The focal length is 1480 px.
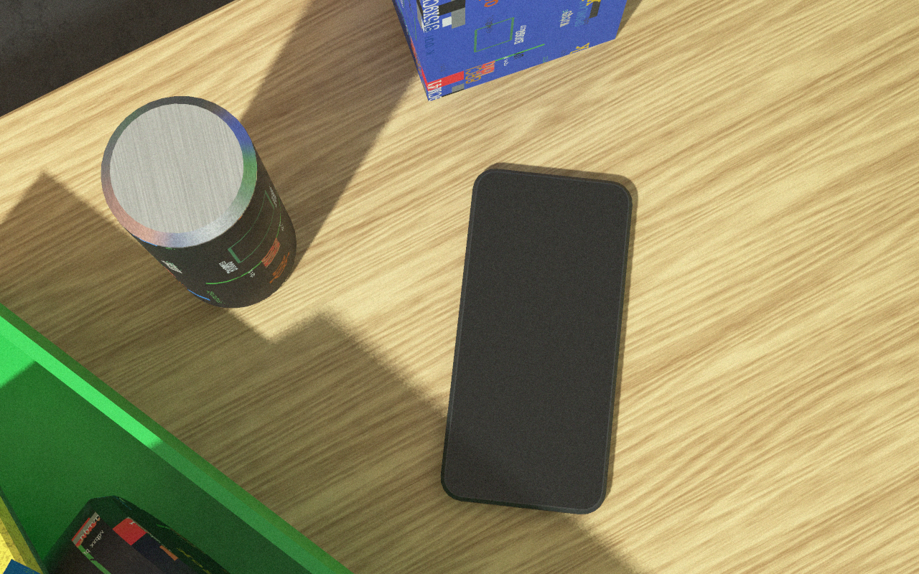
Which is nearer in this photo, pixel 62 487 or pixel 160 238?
pixel 160 238

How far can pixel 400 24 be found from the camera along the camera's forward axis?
2.118 feet

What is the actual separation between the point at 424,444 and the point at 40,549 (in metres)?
0.162

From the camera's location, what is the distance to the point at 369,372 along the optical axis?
2.035 ft

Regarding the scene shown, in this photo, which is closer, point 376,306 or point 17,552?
point 17,552

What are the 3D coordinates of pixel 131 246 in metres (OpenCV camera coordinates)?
(-0.140, -0.017, 0.630)

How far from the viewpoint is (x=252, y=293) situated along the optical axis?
1.968ft

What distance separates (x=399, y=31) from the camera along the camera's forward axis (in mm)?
647

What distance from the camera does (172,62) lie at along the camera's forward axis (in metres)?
0.644

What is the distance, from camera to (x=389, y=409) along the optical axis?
2.026 ft

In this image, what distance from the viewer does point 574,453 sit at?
0.606 metres

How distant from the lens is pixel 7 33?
140.8 centimetres

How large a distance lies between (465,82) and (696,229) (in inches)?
4.61

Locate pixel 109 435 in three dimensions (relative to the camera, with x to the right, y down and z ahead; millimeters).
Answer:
(-145, 61, 612)

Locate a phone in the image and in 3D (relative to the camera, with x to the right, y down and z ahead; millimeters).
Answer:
[537,342], at (32, 23, 614)

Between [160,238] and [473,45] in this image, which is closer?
[160,238]

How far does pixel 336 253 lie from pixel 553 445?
0.123 meters

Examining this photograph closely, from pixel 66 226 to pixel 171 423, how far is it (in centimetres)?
9.7
